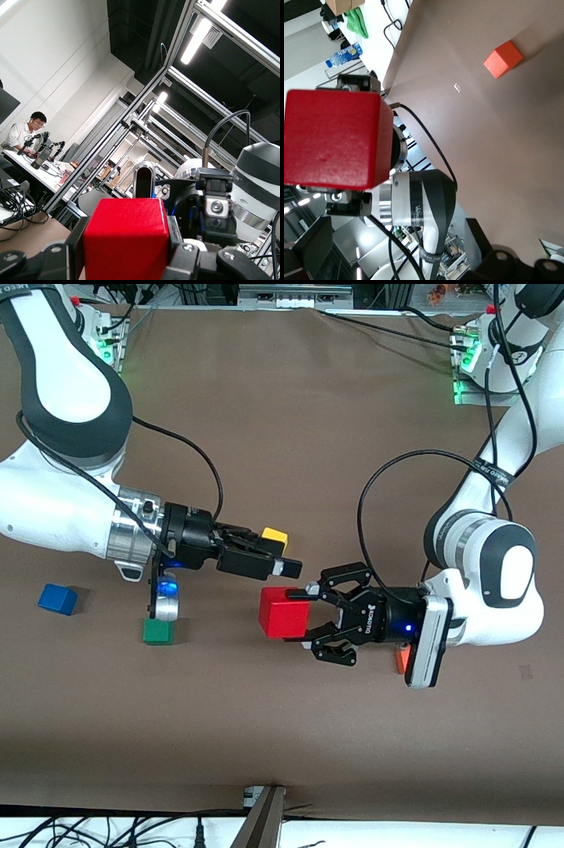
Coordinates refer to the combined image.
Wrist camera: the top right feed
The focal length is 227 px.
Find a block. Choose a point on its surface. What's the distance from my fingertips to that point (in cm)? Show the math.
Where the fingertips would meet: at (400, 223), depth: about 16.4 cm
Block: at (335, 140), depth: about 13.1 cm
Forward = object depth - fingertip depth = 13.1 - 16.4 = -3.3 cm
Right of the fingertips: about -3.5 cm
Down from the fingertips: about -6.0 cm
Total distance = sqrt(forward^2 + right^2 + down^2) = sqrt((-3.3)^2 + (-3.5)^2 + (-6.0)^2) = 7.7 cm
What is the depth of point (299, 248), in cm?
11.3
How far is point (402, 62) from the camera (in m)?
0.938
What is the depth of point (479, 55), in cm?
56.8
